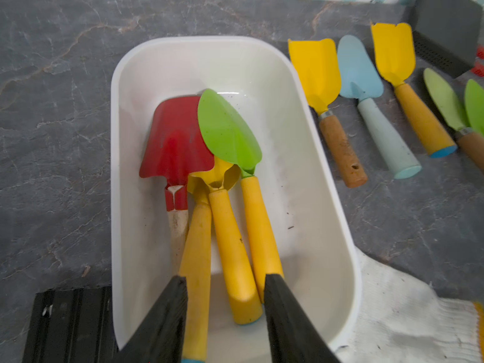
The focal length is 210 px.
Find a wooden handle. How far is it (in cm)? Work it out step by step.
Position in the image: (352, 172)
Edge pixels: (323, 113), (359, 185)
Apparent span = √((359 − 323)² + (185 − 113)²) = 80 px
True span ≈ 9.0 cm
Distance from the camera = focal length × true span ÷ apparent span = 210 × 9.0 ÷ 80 = 23.6 cm
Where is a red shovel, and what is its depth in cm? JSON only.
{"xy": [179, 155], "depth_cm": 18.9}
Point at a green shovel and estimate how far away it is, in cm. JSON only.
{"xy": [229, 138], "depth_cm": 19.9}
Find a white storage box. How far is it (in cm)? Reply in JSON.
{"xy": [173, 67], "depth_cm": 20.2}
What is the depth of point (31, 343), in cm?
14.6
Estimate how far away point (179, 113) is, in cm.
21.0
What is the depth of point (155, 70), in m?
0.20
